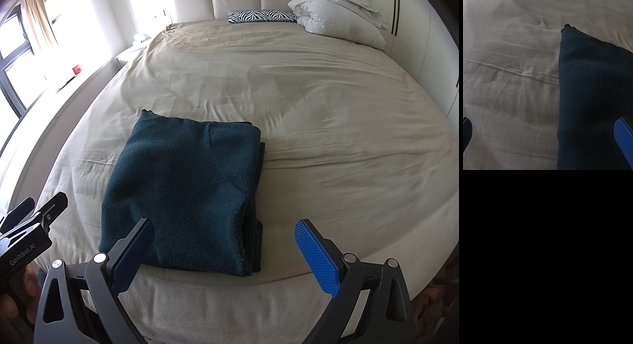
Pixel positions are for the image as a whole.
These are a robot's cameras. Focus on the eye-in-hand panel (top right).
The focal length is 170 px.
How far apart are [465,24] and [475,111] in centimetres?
27.4

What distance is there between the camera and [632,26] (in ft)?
1.43

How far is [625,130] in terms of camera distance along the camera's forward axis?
9.8 centimetres

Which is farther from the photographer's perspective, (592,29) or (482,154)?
(592,29)

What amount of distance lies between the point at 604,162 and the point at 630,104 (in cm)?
9.5

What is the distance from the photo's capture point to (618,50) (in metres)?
0.30

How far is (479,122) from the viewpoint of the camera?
257 mm

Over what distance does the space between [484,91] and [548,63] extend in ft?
0.43

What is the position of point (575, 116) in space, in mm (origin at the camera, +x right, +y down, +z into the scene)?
(35, 40, 216)

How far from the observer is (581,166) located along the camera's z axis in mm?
180

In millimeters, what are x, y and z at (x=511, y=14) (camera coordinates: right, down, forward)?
(-102, -191, 440)

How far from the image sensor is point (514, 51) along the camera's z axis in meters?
0.35

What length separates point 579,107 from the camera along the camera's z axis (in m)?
0.22

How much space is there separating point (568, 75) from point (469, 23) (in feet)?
1.08

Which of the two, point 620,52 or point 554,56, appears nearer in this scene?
point 620,52

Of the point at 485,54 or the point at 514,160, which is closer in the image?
the point at 514,160

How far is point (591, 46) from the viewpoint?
0.974ft
